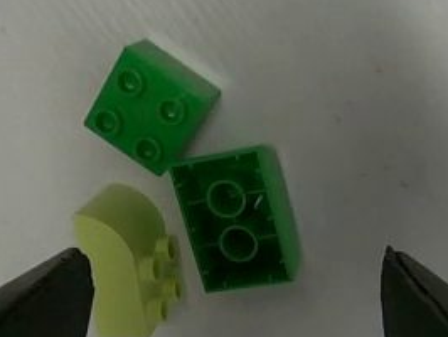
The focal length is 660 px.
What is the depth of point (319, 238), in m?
0.24
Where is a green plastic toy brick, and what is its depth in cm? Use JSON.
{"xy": [152, 105], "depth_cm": 21.2}
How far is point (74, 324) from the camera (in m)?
0.14
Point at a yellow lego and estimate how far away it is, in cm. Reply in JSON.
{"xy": [125, 243], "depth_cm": 21.8}
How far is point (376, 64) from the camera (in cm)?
21.2
